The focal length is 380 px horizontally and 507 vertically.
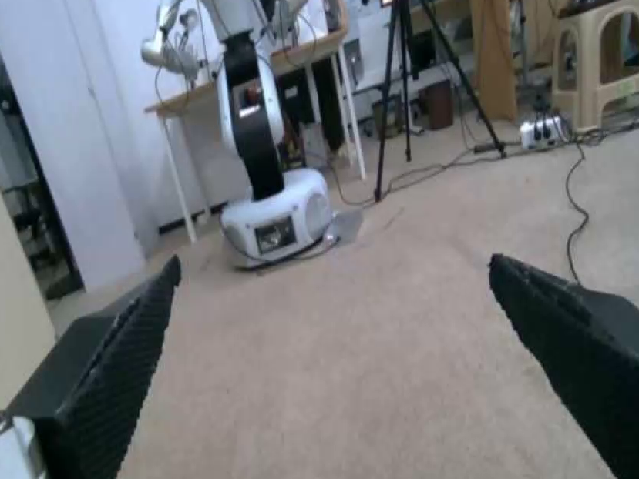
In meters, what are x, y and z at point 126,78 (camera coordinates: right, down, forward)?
(-1.138, -0.712, 2.153)

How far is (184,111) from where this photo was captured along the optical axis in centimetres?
214.3

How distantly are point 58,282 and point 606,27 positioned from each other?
297.7cm

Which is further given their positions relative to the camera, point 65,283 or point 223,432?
point 65,283

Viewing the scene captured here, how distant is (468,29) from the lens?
8.340ft

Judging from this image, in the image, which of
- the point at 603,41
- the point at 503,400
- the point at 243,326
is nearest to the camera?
the point at 503,400

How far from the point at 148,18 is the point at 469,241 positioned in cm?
201.1

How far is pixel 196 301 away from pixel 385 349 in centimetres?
84.3

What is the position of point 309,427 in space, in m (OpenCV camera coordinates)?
(-0.023, 0.302, 0.795)

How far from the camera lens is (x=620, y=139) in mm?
1609

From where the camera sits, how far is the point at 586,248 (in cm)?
106.0

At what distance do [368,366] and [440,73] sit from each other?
2208mm

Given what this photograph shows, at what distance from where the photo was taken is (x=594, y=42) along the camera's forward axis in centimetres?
165.8

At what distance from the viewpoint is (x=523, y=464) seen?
2.034 ft

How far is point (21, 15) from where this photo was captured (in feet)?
5.615

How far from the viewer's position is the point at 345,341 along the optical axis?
3.322 ft

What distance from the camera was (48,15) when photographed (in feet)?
5.682

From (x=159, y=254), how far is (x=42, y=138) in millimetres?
717

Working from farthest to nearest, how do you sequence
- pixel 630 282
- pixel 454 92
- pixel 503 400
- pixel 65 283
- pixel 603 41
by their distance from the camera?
pixel 454 92, pixel 65 283, pixel 603 41, pixel 630 282, pixel 503 400

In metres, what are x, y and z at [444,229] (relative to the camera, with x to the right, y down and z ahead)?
(0.453, -0.028, 1.398)

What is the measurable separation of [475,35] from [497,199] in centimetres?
121.2

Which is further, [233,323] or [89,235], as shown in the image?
[89,235]

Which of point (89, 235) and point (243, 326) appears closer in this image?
point (243, 326)
